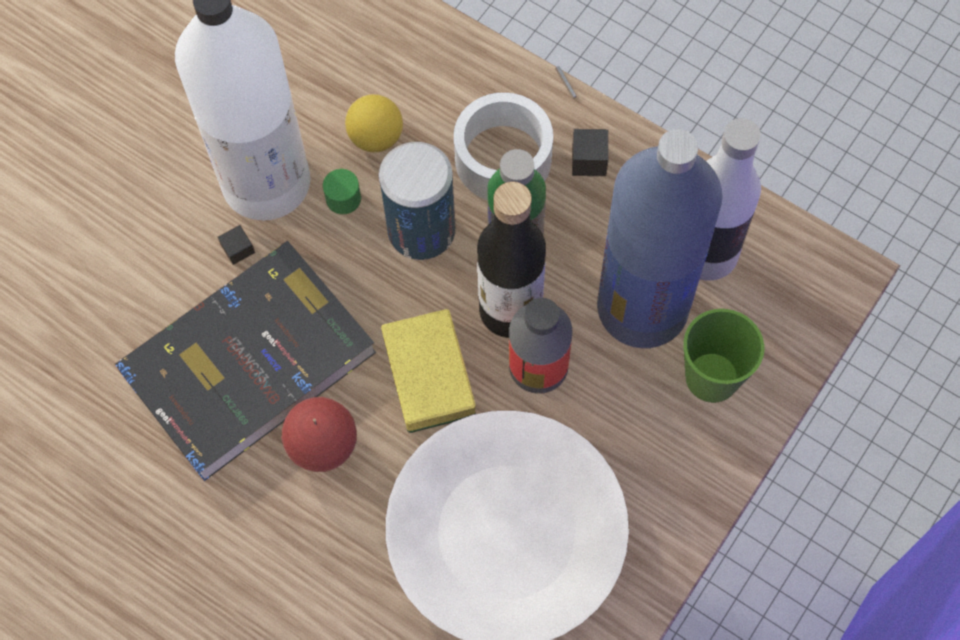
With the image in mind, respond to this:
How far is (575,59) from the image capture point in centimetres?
264.7

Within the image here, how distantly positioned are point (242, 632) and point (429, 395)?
266 mm

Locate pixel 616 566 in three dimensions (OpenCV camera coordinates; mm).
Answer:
(119, 215, 1341)

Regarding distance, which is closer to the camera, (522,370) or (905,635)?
(522,370)

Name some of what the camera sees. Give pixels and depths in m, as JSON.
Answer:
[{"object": "cup", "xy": [721, 353], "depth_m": 1.432}, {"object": "cylinder", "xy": [342, 191], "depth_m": 1.476}]

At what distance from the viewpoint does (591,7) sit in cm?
268.7

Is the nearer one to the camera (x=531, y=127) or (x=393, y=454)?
(x=393, y=454)

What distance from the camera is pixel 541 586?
1.355 meters

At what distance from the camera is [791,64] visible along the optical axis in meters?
2.638

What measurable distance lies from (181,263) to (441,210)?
271 millimetres

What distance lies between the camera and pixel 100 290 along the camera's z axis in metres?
1.473

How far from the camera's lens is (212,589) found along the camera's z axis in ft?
4.468

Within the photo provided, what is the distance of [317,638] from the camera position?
4.410 ft

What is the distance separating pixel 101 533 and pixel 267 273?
0.925 ft

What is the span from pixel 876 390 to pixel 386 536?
50.14 inches

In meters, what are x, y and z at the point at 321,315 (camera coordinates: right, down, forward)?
(-0.148, -0.004, 1.432)

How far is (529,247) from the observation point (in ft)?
4.273

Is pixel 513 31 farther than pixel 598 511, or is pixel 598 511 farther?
pixel 513 31
